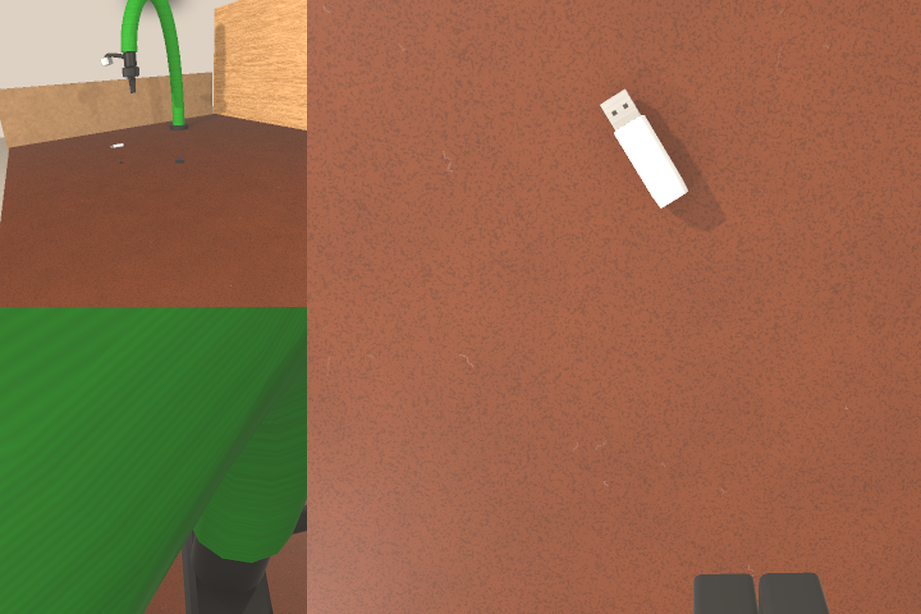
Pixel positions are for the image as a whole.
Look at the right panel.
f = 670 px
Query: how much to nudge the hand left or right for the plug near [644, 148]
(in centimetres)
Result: 2.9 cm left, roughly.
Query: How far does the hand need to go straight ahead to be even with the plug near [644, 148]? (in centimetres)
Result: It's 18.2 cm.
